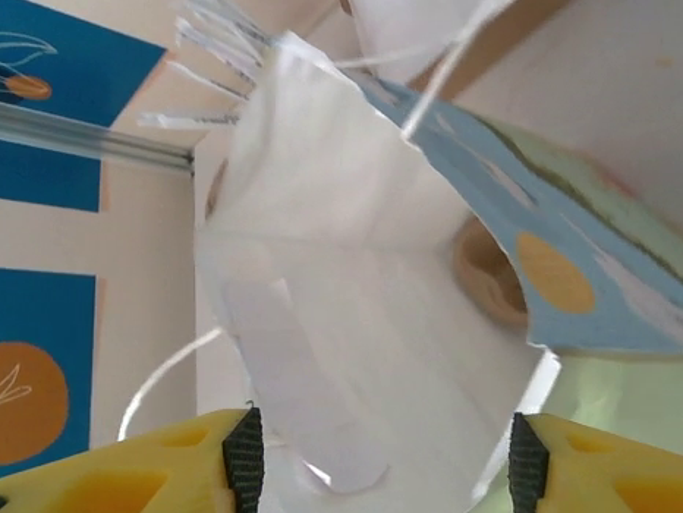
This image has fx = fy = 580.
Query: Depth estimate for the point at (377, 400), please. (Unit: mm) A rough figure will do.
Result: 289 mm.
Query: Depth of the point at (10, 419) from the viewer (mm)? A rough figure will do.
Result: 812 mm.
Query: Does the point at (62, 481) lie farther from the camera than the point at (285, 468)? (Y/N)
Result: N.
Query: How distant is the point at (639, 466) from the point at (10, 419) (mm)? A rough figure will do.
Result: 905 mm.
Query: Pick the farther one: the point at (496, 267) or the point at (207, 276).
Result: The point at (496, 267).
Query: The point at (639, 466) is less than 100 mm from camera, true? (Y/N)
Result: Y.
